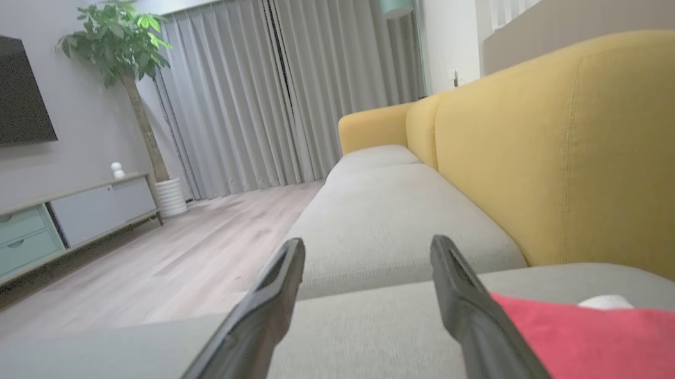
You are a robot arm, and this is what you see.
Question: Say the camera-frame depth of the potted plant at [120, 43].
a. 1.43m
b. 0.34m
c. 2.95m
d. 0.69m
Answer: c

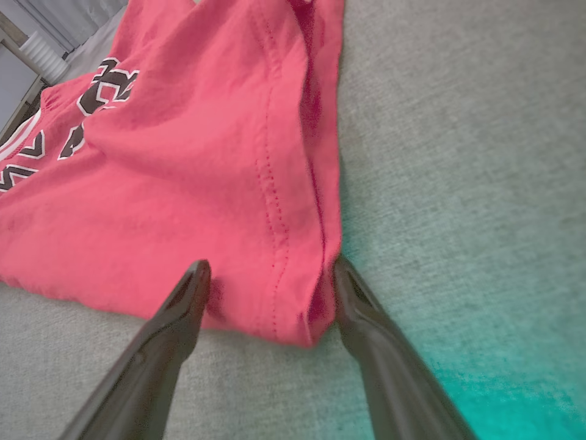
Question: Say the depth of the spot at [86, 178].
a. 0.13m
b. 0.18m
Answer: b

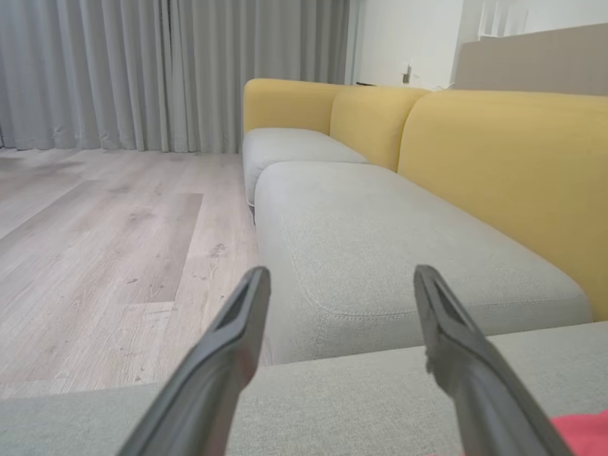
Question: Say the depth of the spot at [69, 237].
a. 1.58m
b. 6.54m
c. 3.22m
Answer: a

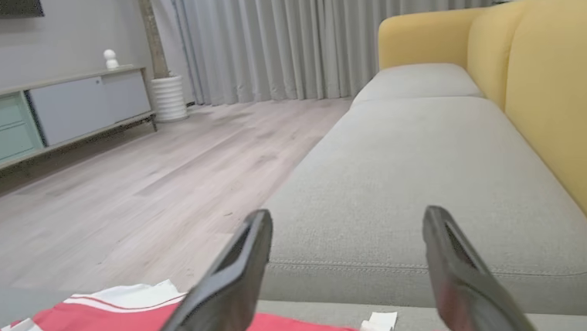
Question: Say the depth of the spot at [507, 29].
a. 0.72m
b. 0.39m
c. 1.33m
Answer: c

